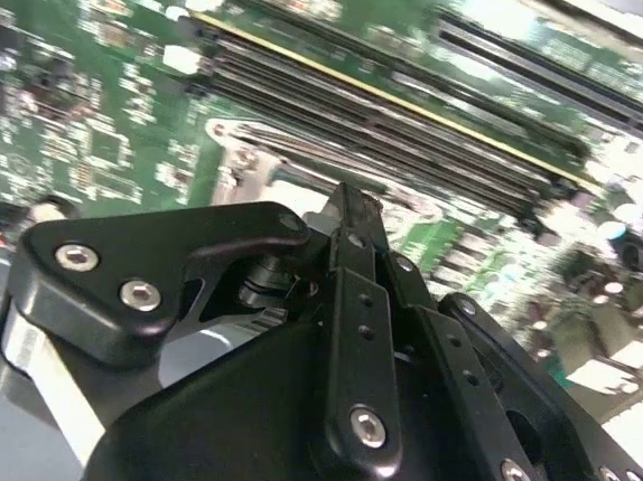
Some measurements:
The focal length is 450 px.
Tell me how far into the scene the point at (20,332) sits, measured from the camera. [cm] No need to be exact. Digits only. 7
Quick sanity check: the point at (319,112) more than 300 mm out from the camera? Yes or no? no
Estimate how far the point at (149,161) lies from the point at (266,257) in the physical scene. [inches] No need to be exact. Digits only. 4
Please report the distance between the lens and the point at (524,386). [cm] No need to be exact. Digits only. 10
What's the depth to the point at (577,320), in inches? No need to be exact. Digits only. 8
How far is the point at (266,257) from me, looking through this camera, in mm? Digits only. 110
